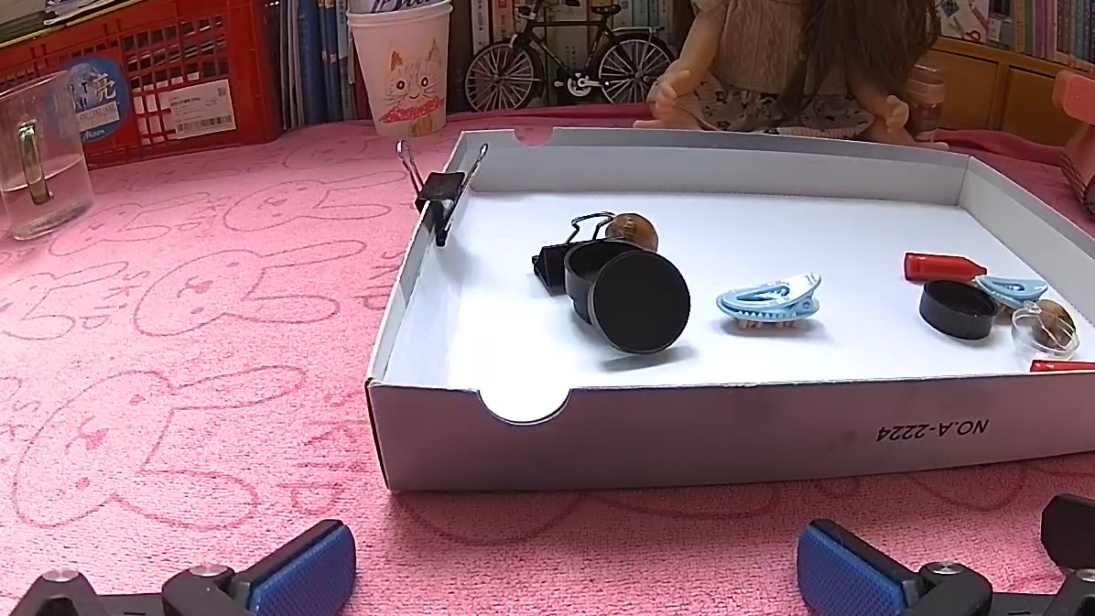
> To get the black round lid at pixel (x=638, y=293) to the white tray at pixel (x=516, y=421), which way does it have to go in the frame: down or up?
down
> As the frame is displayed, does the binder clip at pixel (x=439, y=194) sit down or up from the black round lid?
up
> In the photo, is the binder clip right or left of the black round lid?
left
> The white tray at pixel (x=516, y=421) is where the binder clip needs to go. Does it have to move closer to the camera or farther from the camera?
closer
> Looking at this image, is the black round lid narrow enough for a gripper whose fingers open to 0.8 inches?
no
